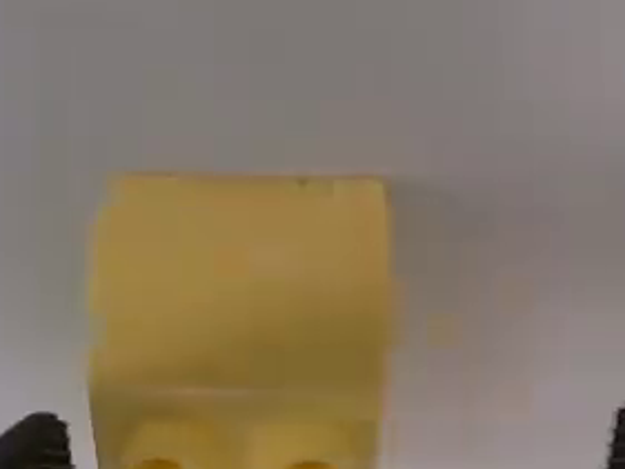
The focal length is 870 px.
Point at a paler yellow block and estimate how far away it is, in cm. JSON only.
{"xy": [239, 290], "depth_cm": 9.1}
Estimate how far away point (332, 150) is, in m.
0.10
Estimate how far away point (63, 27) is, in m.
0.09
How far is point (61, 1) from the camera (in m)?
0.09
